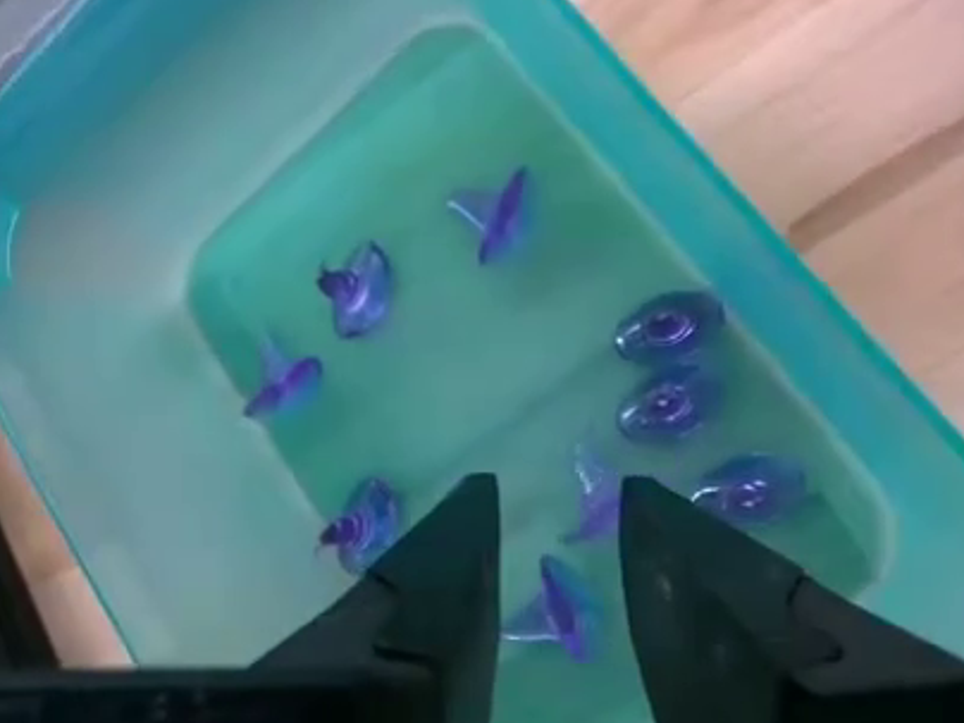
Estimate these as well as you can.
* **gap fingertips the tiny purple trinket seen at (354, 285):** 10cm
